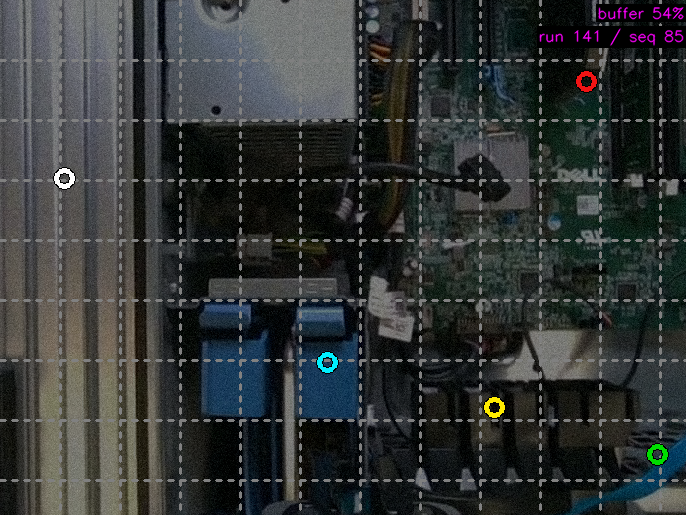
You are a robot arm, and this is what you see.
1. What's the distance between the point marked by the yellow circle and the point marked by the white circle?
About 300 mm apart.
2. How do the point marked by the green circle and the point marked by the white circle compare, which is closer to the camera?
The closer one is the point marked by the green circle.
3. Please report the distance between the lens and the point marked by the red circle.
The camera is 264 mm from the point marked by the red circle.
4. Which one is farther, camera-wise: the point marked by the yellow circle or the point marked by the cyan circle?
The point marked by the yellow circle is farther.
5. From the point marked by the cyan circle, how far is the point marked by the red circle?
Somewhere around 197 mm.
